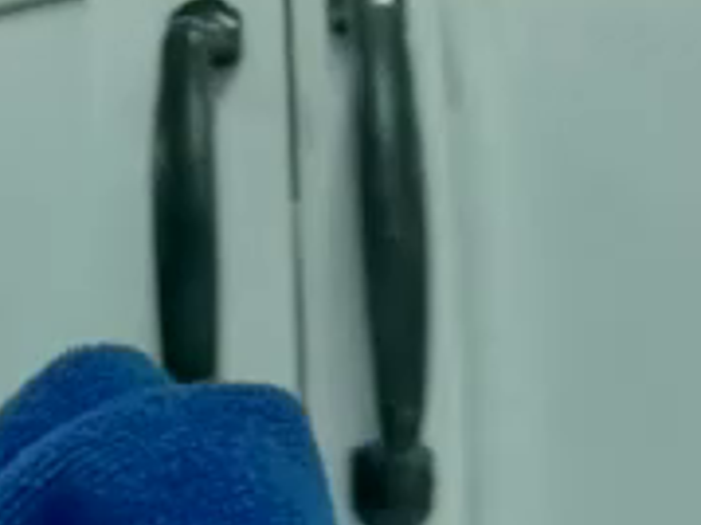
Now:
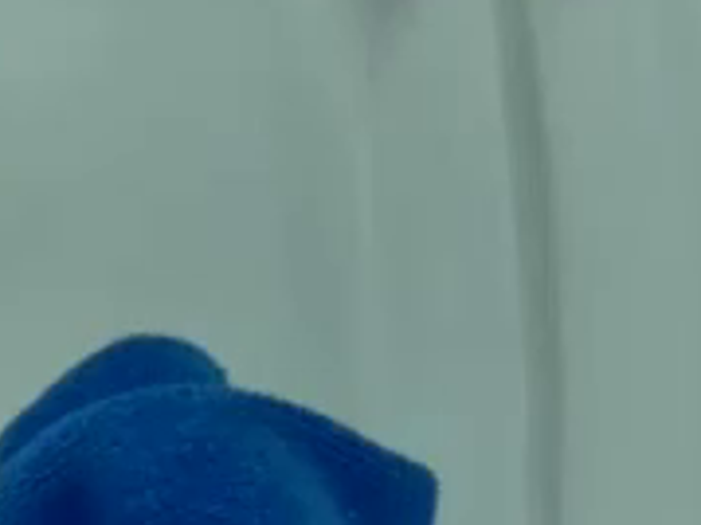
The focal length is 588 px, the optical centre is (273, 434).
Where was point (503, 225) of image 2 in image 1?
out of view
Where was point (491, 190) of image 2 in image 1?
out of view
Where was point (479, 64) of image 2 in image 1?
out of view
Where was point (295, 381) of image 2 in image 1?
out of view
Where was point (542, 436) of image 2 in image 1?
out of view
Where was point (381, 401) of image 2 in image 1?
out of view
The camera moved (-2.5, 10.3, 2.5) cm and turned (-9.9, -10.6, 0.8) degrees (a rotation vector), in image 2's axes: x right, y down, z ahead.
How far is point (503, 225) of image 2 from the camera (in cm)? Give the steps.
Same point in image 1: out of view, so can't triangulate
Estimated depth ≈ 12.2 cm
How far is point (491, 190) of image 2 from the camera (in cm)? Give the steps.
Same point in image 1: out of view, so can't triangulate
Estimated depth ≈ 12.1 cm
